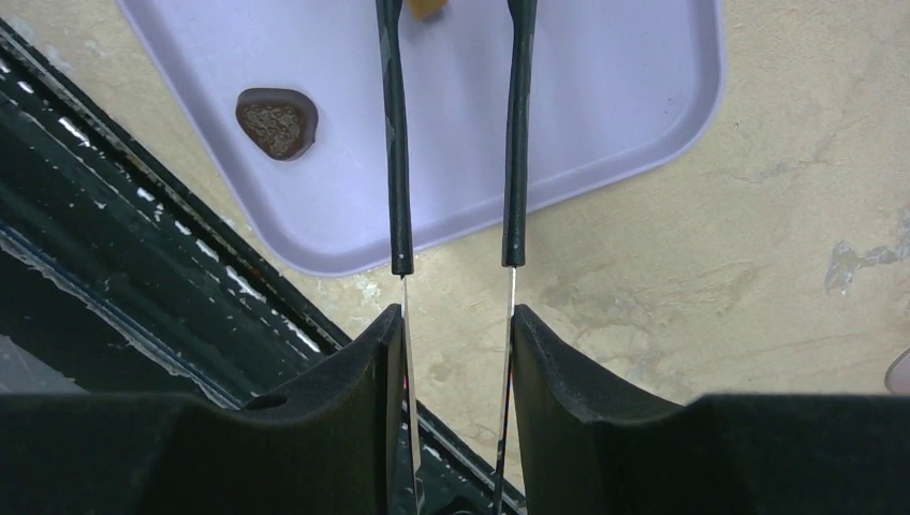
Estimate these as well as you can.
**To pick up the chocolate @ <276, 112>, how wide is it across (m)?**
0.030 m

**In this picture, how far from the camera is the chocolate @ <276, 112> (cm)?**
18.7 cm

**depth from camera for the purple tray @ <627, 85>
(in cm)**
20.8 cm

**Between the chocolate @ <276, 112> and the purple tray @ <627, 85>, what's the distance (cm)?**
15.2 cm

